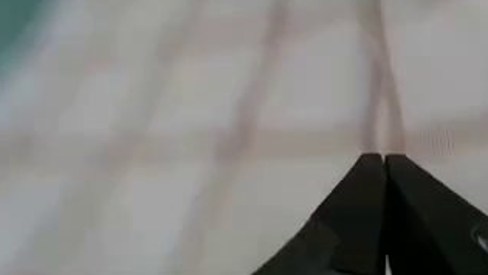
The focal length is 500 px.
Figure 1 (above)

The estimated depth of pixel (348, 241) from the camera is 6.8 cm.
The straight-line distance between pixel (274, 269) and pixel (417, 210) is 2.7 cm.
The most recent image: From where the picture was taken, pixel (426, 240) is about 6.9 cm away.
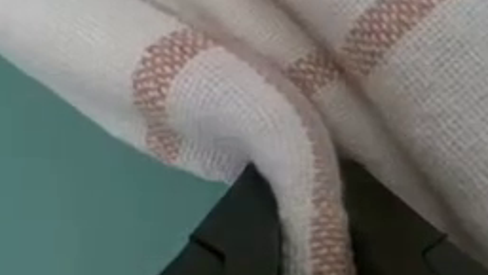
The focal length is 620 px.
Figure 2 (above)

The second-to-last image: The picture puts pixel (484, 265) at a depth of 5.8 cm.
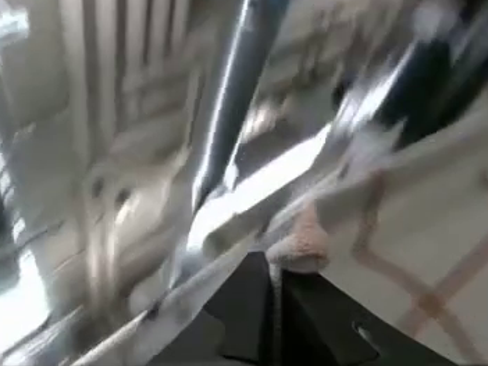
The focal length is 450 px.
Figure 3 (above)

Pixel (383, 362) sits 5.8 cm from the camera.
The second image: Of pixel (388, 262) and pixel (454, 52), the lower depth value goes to pixel (388, 262).
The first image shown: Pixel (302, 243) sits 6.9 cm from the camera.
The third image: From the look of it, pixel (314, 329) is 7.0 cm from the camera.
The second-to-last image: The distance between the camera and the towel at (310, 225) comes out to 8.4 cm.
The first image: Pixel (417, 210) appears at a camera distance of 7.5 cm.
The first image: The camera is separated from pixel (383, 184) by 8.8 cm.
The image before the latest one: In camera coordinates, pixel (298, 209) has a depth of 8.6 cm.
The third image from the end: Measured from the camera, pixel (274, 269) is 6.2 cm away.
